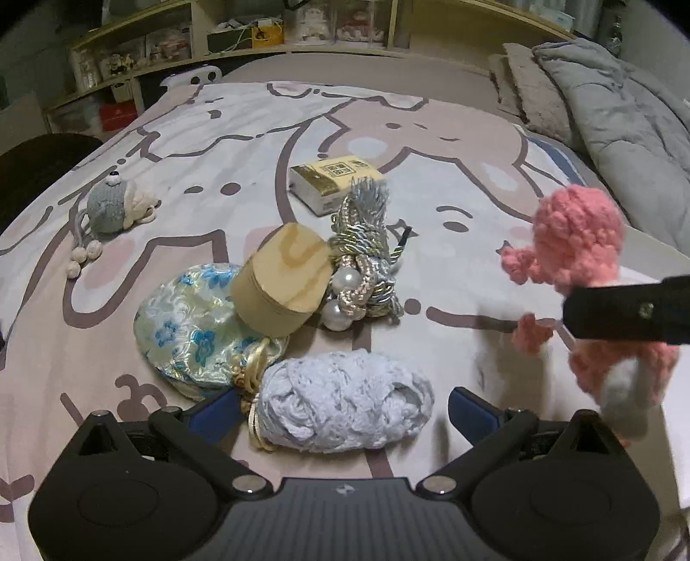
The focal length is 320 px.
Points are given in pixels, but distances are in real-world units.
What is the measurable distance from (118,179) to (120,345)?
154 millimetres

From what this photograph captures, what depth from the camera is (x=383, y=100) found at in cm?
47.2

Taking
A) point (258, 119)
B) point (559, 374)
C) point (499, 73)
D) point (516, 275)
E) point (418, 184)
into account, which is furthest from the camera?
point (499, 73)

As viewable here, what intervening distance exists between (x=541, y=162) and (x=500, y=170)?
102 millimetres

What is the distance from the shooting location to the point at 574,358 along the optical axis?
0.11m

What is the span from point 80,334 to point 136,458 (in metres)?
0.17

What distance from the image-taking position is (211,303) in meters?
0.17

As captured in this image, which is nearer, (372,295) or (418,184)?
(372,295)

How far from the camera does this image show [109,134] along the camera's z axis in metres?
0.99

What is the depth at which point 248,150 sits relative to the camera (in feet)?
1.08

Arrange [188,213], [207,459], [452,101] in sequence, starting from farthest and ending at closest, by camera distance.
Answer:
[452,101] → [188,213] → [207,459]

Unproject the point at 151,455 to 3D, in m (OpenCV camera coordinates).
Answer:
(-0.062, 0.044, 0.082)

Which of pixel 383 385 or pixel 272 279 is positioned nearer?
pixel 383 385

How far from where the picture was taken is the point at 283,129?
1.226ft

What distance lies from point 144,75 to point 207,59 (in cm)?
32.3

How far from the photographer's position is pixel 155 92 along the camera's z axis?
0.92 meters

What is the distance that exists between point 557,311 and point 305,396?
215 mm

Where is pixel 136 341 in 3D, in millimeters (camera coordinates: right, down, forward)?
(-127, 16, 166)

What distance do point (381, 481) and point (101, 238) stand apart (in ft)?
0.99

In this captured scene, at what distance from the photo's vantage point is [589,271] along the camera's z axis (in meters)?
0.10

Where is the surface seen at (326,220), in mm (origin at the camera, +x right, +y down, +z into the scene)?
(-16, -80, 261)

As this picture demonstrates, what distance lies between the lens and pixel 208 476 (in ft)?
0.21
